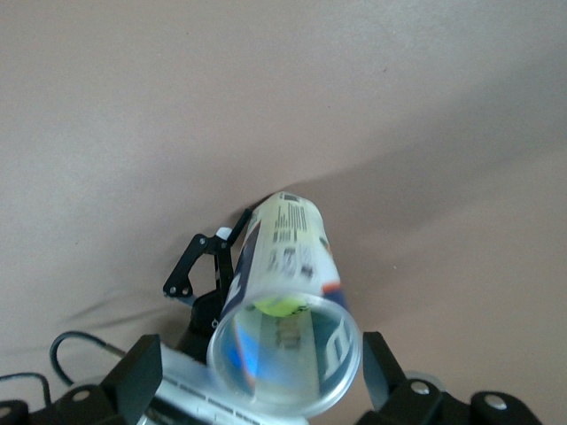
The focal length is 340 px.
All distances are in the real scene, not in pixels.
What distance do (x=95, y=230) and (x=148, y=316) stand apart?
0.387 feet

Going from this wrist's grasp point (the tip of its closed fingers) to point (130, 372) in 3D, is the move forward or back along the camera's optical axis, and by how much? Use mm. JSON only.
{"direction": "back", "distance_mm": 45}

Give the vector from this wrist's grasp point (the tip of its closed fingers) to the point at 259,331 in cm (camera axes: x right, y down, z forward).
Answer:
(-0.5, 1.1, 4.2)

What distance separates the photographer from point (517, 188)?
0.35 m

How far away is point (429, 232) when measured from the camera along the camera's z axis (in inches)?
14.64

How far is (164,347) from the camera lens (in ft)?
0.67

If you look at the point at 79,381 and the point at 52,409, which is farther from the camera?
the point at 79,381

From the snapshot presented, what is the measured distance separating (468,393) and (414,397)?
0.43 metres

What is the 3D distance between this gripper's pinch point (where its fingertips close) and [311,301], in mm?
30

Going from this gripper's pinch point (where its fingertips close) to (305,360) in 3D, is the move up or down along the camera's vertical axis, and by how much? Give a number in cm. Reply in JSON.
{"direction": "down", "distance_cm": 2.3}

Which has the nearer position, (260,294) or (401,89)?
(260,294)

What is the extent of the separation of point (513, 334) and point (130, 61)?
1.708ft

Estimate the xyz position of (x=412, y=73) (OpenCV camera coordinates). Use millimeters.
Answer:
(119, -131, 319)

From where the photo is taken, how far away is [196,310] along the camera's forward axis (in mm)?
268

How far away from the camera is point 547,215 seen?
363mm

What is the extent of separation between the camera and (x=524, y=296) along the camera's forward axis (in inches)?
15.61

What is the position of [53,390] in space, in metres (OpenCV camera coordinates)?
(-0.301, 0.230, 0.440)

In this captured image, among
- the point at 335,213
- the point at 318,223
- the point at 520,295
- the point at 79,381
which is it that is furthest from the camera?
the point at 79,381

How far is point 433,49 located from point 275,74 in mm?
147

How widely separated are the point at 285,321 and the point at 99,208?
258mm

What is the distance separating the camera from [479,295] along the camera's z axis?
396mm

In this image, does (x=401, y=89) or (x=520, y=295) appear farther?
(x=520, y=295)

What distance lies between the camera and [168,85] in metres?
0.33

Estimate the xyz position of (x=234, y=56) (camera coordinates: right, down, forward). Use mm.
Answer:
(-48, -146, 317)

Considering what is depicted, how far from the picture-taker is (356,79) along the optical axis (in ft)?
1.05

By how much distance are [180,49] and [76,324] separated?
0.34 metres

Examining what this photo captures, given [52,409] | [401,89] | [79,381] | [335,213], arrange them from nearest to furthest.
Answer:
[52,409] < [401,89] < [335,213] < [79,381]
